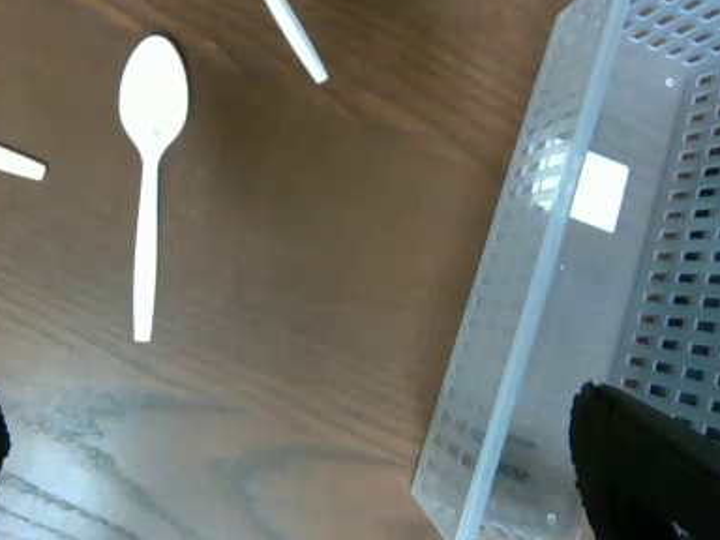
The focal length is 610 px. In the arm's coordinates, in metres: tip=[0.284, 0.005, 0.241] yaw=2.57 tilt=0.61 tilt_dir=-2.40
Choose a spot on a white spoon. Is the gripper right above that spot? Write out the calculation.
White spoon: pixel (152, 105)
Where the gripper would land: (199, 319)
Gap right in the image ≈ -0.030 m
Gap up in the image ≈ 0.119 m
Image right, in the arm's axes = (cos(yaw), sin(yaw)) = (cos(2.57), sin(2.57)) = (-0.841, 0.541)
Image up, in the arm's axes = (-sin(yaw), cos(yaw)) = (-0.541, -0.841)
Move = gap right × image right + gap up × image up = -0.030 × (-0.841, 0.541) + 0.119 × (-0.541, -0.841) = (-0.039, -0.116) m
New position = tip + move = (0.284, 0.005) + (-0.039, -0.116) = (0.245, -0.111) m
Distance to move = √((-0.039)² + (-0.116)²) = 0.122 m
Lined up (within 0.02 m)? 0.122 ≥ 0.02, so no
